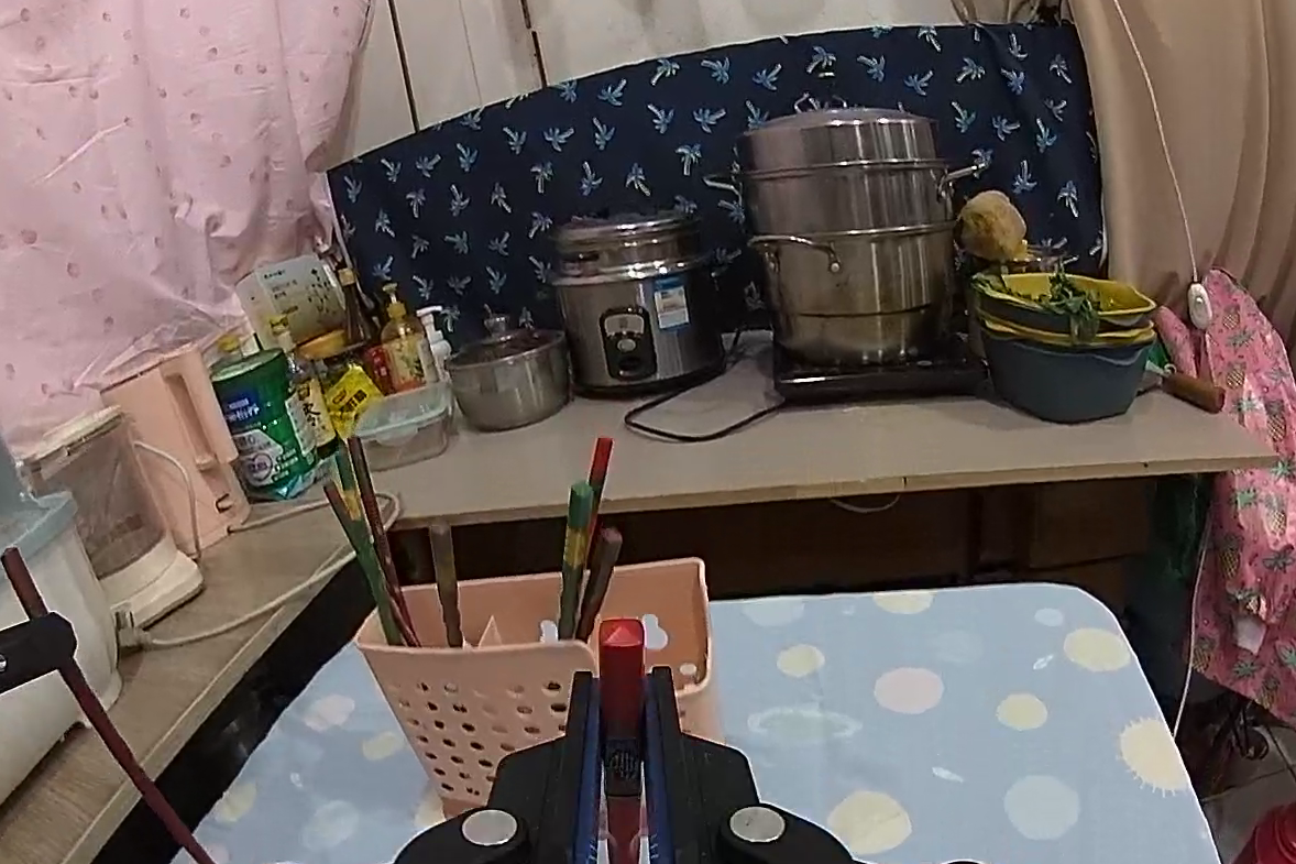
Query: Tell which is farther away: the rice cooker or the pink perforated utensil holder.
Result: The rice cooker
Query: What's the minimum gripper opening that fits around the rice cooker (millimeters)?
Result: 230 mm
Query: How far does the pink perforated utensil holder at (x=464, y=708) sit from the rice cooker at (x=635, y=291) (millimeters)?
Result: 711 mm
